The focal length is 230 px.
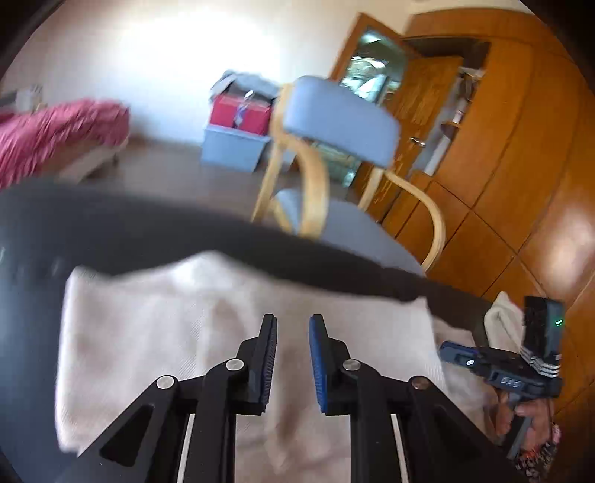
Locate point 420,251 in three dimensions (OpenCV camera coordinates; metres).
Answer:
(0.825, -0.050, 1.311)

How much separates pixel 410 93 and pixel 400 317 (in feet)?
8.505

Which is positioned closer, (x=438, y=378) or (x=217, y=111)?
(x=438, y=378)

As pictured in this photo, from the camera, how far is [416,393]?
0.192 feet

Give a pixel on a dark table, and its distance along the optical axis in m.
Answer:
(111, 230), 0.225 m

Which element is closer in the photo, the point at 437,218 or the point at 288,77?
the point at 437,218

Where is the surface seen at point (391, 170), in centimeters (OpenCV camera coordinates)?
(39.3, -35.4, 80.5)

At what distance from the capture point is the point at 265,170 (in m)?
2.089

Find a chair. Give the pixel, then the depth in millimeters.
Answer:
(334,119), 632 millimeters

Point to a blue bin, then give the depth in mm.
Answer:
(234, 148), 1743 mm

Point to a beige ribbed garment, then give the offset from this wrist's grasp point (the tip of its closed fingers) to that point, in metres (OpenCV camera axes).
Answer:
(167, 334), offset (-0.100, 0.026, 0.027)

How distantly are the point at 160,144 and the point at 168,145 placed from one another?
85 millimetres

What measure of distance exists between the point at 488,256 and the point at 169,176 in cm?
206.4

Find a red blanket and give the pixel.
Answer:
[55,130]

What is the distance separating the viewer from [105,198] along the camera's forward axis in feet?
0.866

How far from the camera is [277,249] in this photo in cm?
31.6

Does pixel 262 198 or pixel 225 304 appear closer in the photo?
pixel 225 304

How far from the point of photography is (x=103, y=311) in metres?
0.136

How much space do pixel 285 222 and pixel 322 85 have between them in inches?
18.08

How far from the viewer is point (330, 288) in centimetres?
29.3

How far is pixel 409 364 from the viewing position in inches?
7.73

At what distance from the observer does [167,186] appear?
1.327 meters
